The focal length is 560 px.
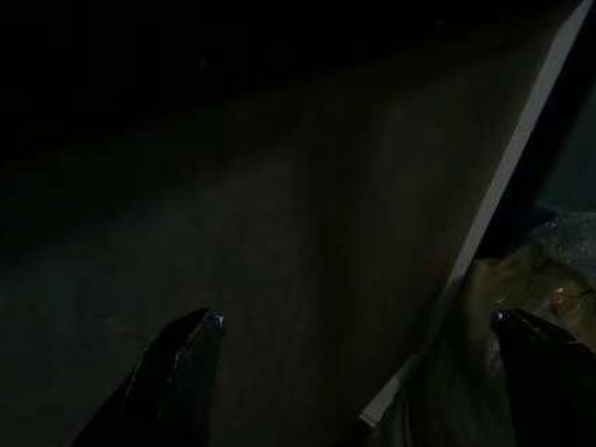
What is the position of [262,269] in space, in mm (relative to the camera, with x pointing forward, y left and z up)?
(393, 24, -32)

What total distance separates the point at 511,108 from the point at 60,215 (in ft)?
2.208

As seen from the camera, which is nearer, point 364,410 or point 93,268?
point 93,268

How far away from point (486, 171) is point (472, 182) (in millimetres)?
53

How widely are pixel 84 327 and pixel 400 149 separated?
315 mm

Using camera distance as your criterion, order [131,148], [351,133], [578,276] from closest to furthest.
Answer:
[131,148]
[351,133]
[578,276]

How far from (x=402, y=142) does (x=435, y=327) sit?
2.015ft

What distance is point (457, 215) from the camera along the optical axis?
0.810 m

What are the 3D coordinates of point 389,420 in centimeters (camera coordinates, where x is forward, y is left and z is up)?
(94.9, -15.9, -33.7)

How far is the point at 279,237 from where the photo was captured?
390 mm

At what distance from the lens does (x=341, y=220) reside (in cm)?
46.1

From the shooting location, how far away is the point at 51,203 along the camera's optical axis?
22.0cm

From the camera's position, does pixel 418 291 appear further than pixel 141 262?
Yes

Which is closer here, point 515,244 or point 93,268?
point 93,268

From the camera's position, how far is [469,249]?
0.951 metres

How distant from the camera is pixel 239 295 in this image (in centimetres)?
38.3

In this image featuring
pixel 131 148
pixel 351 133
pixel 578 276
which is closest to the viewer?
pixel 131 148

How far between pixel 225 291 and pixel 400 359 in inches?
27.64

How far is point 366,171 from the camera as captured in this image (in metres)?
0.457

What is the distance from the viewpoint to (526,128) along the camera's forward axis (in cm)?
84.1

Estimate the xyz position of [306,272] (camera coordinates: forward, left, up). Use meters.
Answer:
(0.457, -0.008, -0.039)

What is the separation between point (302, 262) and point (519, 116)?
540 millimetres

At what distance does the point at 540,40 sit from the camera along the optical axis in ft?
2.323
